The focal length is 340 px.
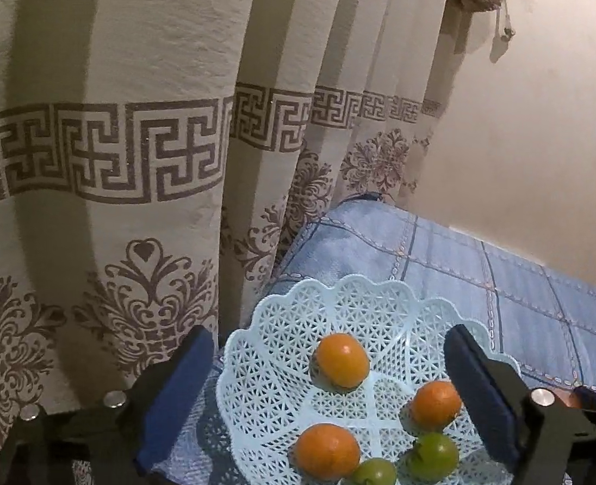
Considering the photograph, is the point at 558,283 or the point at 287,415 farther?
the point at 558,283

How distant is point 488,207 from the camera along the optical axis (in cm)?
103.1

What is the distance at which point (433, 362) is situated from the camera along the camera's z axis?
0.253 meters

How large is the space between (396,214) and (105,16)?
0.502m

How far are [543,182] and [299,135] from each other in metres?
1.050

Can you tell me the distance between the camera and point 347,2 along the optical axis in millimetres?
317

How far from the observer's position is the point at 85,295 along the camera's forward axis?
0.186 metres

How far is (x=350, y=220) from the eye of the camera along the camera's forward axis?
457 millimetres

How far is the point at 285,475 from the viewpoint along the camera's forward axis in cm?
15.8

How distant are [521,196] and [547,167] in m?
0.142

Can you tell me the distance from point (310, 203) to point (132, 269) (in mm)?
303

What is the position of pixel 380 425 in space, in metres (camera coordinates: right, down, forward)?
(0.057, 0.133, 0.212)

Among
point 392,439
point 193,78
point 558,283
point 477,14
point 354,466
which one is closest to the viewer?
point 193,78

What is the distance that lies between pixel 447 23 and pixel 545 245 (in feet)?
2.754

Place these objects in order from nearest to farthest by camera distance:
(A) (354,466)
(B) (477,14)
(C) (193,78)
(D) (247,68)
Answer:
1. (C) (193,78)
2. (A) (354,466)
3. (D) (247,68)
4. (B) (477,14)

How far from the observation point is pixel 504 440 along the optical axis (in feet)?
0.199

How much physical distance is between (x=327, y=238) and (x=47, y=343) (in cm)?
32.5

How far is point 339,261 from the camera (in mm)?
378

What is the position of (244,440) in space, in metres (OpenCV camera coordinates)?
(-0.031, 0.107, 0.158)

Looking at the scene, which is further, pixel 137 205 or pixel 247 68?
pixel 247 68

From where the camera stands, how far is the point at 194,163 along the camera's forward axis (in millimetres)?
159

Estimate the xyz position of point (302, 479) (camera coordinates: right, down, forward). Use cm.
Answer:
(-0.1, 14.0, 16.3)

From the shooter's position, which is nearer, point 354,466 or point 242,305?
point 354,466
